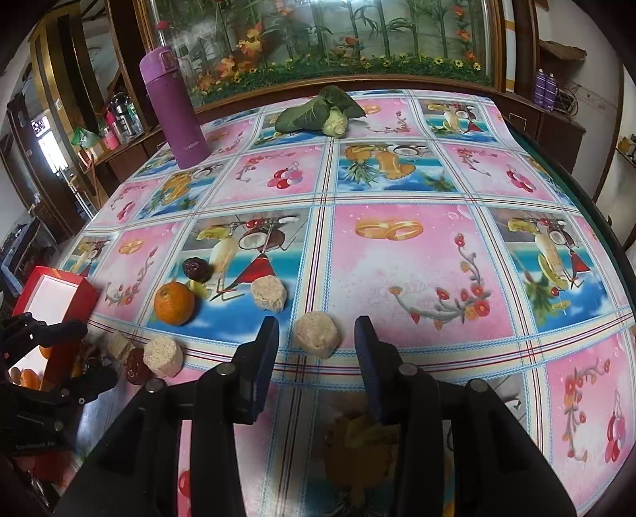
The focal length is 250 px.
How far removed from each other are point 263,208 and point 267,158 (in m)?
0.126

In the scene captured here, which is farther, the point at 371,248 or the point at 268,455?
the point at 371,248

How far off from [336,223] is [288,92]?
3.583ft

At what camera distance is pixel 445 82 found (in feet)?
2.557

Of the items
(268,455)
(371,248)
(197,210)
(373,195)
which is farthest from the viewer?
(197,210)

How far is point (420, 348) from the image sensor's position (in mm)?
122

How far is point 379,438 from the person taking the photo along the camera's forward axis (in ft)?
0.312

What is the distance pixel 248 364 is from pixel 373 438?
0.242 ft

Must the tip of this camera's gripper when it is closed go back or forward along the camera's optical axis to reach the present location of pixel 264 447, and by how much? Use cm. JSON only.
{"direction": "back", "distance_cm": 3.0}

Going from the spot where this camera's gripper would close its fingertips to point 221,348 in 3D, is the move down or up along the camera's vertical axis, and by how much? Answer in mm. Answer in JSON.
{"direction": "down", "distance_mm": 19}

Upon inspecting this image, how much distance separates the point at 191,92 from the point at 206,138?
105.3 centimetres

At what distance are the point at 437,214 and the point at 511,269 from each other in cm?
7.9

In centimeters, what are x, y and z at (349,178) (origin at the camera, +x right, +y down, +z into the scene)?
(3.5, -8.6, 24.0)

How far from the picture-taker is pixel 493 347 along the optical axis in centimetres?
11.1

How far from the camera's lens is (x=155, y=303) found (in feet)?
0.475

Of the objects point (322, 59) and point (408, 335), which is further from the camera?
point (322, 59)

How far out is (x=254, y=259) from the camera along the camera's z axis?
18.8 centimetres

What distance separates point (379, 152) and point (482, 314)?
22.8 centimetres

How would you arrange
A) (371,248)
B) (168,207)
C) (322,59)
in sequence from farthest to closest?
(322,59) → (168,207) → (371,248)

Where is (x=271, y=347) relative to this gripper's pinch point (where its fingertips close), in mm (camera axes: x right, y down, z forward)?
(-21, 2, -25)

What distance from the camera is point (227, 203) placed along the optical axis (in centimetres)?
25.0

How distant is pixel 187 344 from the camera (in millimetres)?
146

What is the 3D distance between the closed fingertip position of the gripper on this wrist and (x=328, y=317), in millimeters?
9

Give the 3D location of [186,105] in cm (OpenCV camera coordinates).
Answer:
(-20.6, -25.0, 29.2)

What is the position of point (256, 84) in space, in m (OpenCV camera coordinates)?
(-0.299, -0.903, 0.981)

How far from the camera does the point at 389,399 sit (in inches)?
2.67

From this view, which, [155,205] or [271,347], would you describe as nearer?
[271,347]
